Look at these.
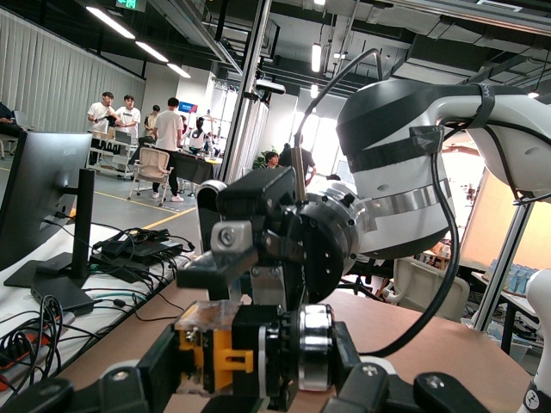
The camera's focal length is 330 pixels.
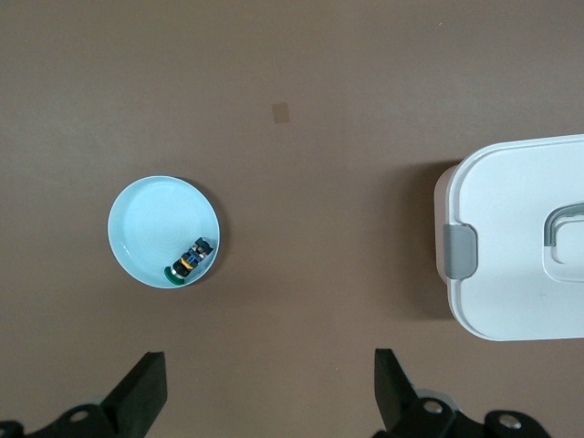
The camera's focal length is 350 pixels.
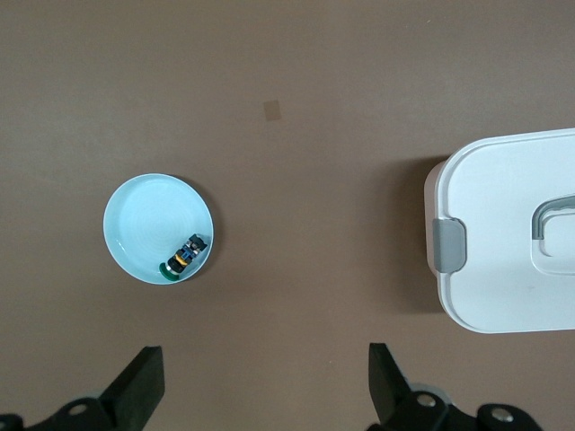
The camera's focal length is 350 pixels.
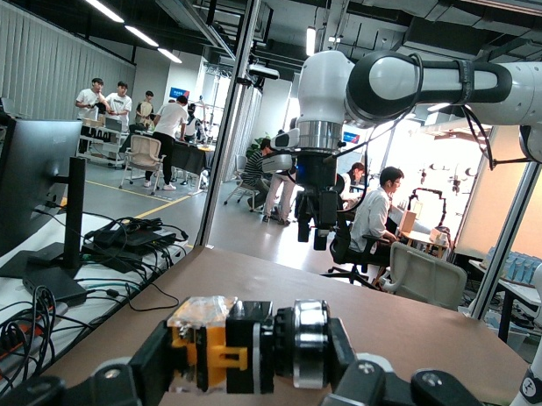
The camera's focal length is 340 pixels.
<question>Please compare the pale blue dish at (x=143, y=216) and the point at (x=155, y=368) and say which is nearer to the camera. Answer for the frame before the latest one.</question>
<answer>point at (x=155, y=368)</answer>
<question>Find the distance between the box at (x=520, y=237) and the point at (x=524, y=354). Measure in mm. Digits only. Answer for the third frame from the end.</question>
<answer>295</answer>
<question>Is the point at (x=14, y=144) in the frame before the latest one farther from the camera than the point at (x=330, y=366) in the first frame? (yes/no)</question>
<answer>yes</answer>
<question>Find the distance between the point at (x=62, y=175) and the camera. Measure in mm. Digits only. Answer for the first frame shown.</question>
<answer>976</answer>
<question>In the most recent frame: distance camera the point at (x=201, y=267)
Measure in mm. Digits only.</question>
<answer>1264</answer>
